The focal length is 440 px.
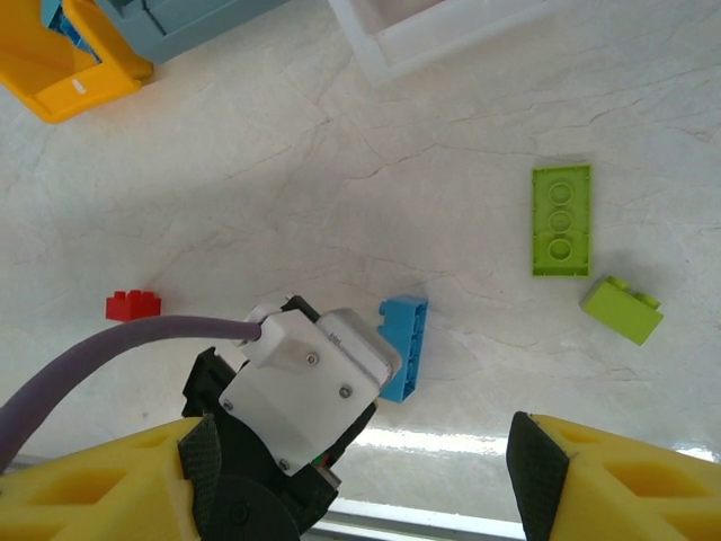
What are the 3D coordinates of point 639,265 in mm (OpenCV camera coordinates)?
(160, -4, 246)

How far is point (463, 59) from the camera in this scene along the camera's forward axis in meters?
0.28

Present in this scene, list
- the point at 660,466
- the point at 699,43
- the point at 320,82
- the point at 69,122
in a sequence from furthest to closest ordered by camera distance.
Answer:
the point at 69,122 > the point at 320,82 > the point at 699,43 > the point at 660,466

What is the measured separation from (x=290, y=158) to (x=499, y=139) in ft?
0.50

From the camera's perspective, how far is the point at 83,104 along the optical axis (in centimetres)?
38.0

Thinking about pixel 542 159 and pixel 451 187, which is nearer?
pixel 542 159

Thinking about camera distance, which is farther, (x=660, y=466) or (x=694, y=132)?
(x=694, y=132)

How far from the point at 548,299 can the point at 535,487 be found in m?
0.21

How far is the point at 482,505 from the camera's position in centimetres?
28.7

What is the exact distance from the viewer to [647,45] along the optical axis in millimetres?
241

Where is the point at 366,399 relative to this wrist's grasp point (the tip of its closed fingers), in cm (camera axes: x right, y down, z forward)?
(0.3, 1.7, 8.8)

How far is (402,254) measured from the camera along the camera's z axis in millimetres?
303

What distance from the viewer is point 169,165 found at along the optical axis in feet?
1.26

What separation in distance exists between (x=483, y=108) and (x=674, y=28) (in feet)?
0.34

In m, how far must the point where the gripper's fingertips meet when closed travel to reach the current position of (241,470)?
0.12

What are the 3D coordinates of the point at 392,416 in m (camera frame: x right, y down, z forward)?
(0.026, 0.101, 0.310)

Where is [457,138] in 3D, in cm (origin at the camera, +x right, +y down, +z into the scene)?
(6.6, -8.6, 28.4)

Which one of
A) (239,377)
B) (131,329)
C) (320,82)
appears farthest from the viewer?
(320,82)

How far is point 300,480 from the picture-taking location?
0.21 metres

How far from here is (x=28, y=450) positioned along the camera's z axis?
1.587 feet

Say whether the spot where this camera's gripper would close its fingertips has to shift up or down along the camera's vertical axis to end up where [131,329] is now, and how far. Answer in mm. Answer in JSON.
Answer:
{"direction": "up", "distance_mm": 22}

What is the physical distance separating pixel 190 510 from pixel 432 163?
254mm

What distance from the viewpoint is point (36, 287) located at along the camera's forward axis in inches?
18.41

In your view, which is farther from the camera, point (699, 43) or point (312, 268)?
point (312, 268)

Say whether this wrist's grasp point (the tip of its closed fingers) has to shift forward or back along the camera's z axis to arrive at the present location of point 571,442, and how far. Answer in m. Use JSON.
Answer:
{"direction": "back", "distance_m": 0.018}

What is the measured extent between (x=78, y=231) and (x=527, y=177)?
16.41 inches

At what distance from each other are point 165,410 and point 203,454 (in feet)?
1.17
